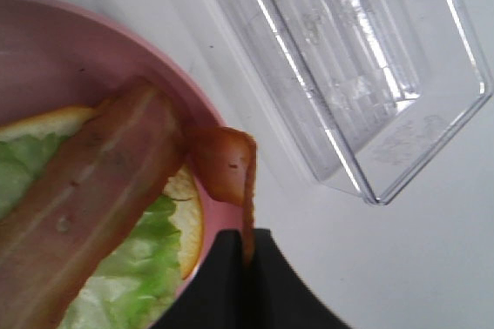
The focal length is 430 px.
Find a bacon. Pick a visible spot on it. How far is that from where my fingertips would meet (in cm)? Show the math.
Where the fingertips would meet: at (240, 259), depth ~ 12.1 cm
Bacon: at (31, 261), depth ~ 17.0 cm
Ahead = object depth - fingertip depth = 17.0 - 12.1 = 4.9 cm
Right of the fingertips ~ -8.2 cm
Down from the fingertips ~ 1.3 cm
Total distance = sqrt(ahead**2 + right**2 + down**2) = sqrt(4.9**2 + (-8.2)**2 + 1.3**2) = 9.6 cm
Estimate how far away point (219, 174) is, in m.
0.195
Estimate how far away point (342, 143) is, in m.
0.229
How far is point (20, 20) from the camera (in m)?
0.178
